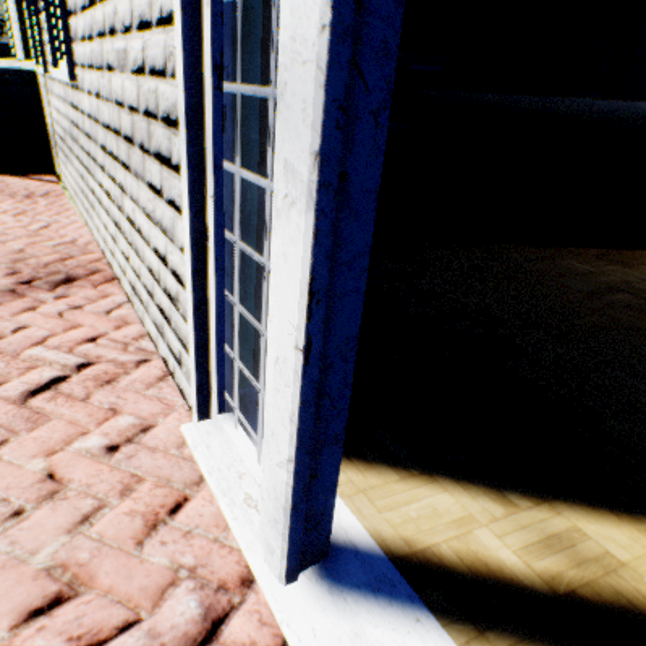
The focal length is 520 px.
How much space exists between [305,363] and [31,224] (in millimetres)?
3959

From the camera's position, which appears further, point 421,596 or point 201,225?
point 201,225

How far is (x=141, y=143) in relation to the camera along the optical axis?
1.87 m

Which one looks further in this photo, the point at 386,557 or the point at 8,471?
the point at 8,471

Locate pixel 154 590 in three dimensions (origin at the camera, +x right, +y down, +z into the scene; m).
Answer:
(-0.44, 0.69, 1.24)

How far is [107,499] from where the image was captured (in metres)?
1.50

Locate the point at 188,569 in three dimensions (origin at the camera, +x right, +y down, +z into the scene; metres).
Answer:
(-0.37, 0.67, 1.32)

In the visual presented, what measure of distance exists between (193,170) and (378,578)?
1.14 meters

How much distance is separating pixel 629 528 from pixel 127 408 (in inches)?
67.8

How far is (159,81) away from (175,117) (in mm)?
176

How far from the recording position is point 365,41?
0.79m

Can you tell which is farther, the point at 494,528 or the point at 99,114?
the point at 99,114

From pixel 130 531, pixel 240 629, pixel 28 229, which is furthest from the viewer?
pixel 28 229

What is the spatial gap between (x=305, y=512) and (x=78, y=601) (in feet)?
2.07

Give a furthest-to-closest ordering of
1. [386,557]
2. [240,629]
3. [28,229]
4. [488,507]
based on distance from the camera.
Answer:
[28,229], [488,507], [386,557], [240,629]

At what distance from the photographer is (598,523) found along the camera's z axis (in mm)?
1509

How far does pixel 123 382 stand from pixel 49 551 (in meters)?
0.91

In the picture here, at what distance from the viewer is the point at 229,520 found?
136cm

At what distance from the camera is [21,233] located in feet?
12.5

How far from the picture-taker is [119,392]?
2.05 meters

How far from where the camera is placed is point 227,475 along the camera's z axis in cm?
146

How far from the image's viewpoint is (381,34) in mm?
808

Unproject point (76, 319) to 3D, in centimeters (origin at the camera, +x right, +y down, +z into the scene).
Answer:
(-129, -1, 262)
